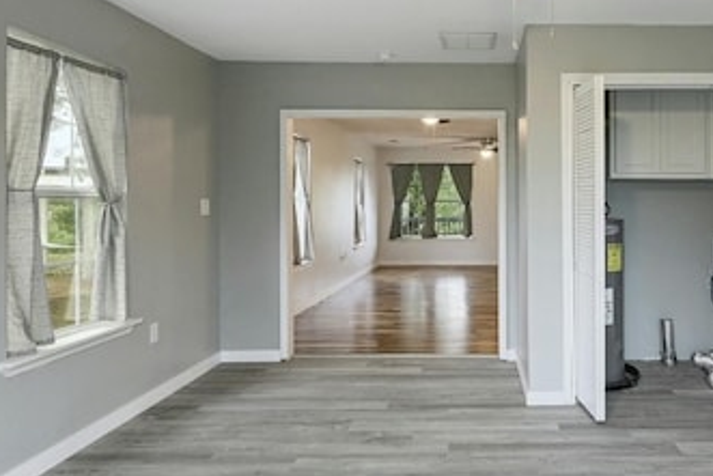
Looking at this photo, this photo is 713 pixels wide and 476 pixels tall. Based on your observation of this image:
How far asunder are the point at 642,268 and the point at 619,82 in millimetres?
1668

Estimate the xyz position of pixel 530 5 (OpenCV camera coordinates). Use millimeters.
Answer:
(1018, -1361, 3399)

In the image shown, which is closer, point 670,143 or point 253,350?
point 670,143

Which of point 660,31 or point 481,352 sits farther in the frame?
point 481,352

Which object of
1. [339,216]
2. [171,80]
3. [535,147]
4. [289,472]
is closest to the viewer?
[289,472]

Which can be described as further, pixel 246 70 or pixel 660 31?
pixel 246 70

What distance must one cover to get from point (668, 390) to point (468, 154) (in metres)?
8.75

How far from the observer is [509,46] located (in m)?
4.40

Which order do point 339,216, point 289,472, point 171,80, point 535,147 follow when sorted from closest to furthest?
point 289,472, point 535,147, point 171,80, point 339,216

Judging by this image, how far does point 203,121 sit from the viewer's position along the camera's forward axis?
5.13 m

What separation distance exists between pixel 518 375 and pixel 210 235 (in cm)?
267

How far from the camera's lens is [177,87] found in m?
4.72

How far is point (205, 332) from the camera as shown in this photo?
17.2 feet

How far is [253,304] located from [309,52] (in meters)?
2.10

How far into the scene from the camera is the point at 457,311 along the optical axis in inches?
291

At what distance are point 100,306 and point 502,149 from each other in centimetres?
305

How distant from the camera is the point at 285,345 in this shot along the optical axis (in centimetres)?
541

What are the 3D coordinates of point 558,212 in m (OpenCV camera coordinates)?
(1.31, -0.17, 3.81)

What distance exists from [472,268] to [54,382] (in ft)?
30.5

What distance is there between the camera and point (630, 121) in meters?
4.21

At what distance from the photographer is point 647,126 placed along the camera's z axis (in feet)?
13.8

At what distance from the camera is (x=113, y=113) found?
13.0ft

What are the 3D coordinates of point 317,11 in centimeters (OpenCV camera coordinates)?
(-21, -138, 380)
